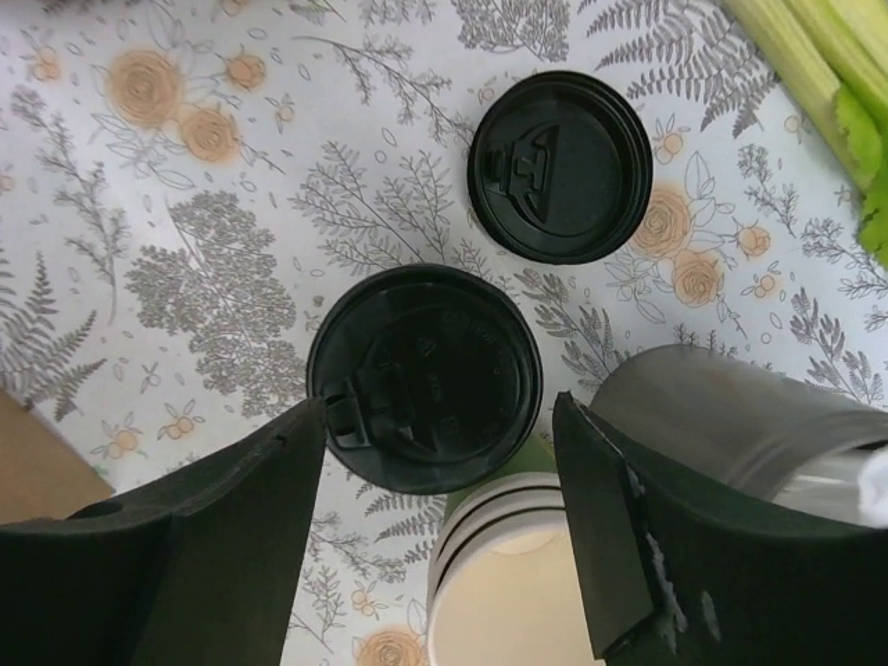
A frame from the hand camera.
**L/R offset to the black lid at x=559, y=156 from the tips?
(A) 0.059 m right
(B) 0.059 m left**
(A) 0.059 m right

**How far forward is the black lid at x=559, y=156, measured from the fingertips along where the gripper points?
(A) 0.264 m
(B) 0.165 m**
(B) 0.165 m

